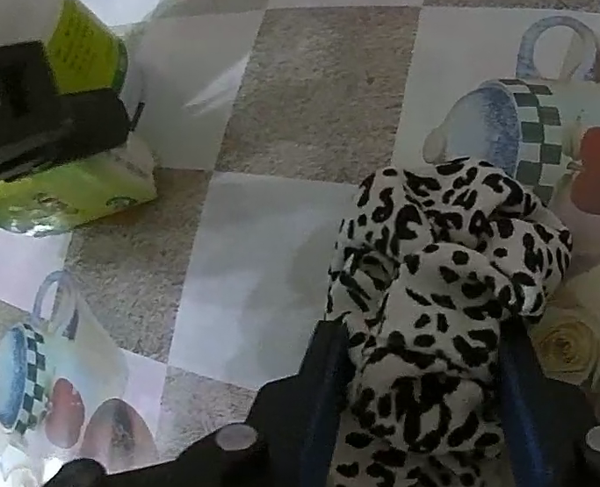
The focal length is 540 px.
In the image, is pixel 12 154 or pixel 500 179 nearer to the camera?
pixel 12 154

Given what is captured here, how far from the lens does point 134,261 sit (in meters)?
0.189

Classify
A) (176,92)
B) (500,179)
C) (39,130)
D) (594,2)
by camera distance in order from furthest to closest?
(176,92), (594,2), (500,179), (39,130)

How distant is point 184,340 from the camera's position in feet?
0.569

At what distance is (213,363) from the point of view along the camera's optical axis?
16.7 centimetres

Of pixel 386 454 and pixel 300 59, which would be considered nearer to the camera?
pixel 386 454

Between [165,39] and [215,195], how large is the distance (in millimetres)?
82

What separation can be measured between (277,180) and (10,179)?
8.4 centimetres

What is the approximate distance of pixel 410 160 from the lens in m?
0.158

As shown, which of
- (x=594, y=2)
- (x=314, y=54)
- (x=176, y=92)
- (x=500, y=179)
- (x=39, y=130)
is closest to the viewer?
(x=39, y=130)

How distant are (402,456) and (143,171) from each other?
0.128m

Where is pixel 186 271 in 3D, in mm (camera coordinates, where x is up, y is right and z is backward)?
(-10, -38, -179)

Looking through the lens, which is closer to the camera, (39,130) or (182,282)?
(39,130)

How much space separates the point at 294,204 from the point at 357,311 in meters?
0.054

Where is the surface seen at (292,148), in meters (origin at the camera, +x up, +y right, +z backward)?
(0.031, -0.003, -0.175)

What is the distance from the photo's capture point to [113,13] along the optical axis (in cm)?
23.4

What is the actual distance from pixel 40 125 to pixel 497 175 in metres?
0.102

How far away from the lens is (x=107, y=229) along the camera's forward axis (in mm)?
198

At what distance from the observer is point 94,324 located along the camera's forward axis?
0.190 metres

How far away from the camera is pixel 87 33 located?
172 millimetres

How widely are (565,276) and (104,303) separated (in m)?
0.155

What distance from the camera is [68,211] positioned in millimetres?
184

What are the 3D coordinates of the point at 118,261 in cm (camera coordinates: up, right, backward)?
(-0.7, -6.8, -19.2)
